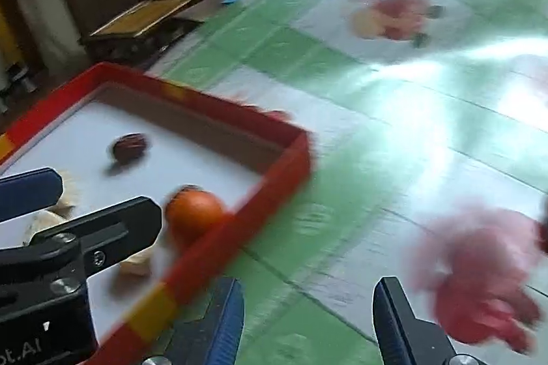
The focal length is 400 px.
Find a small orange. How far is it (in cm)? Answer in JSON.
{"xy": [195, 212], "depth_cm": 19.6}
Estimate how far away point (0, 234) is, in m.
0.246
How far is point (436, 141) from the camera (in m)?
0.262
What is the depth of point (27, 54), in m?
1.552
